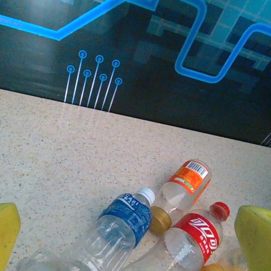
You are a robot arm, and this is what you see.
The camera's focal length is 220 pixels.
Question: Could you work out the full three-part move from my fingertips to the blue-labelled bottle @ (123, 217)? (in mm) Reply in plain English.
Answer: Should be 3 millimeters to the left, 143 millimeters down and 129 millimeters forward.

